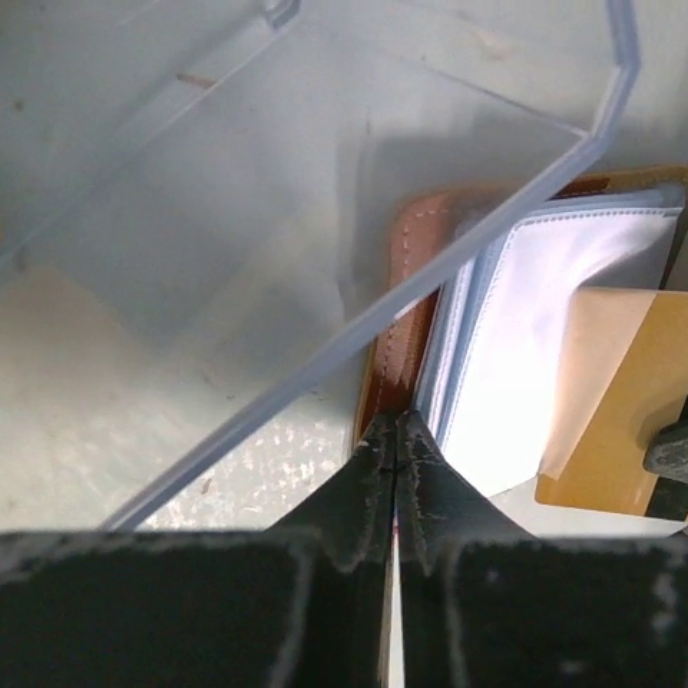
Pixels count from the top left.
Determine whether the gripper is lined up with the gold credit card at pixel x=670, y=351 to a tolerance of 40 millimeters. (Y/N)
N
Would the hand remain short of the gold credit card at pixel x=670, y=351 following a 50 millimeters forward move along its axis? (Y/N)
N
